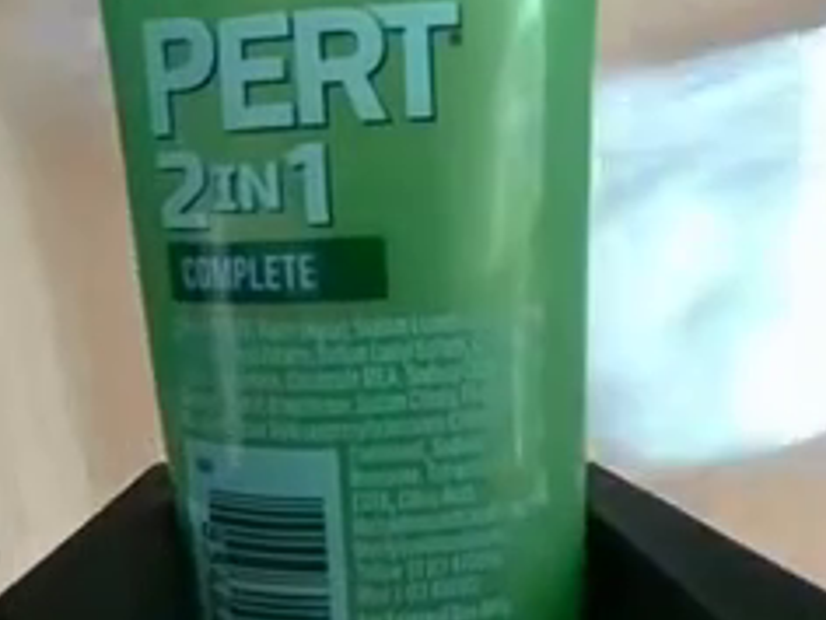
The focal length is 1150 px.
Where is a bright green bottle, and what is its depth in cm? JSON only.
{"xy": [365, 310], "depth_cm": 8.1}
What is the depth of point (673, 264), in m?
0.212
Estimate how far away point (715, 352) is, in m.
0.212
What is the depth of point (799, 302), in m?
0.214
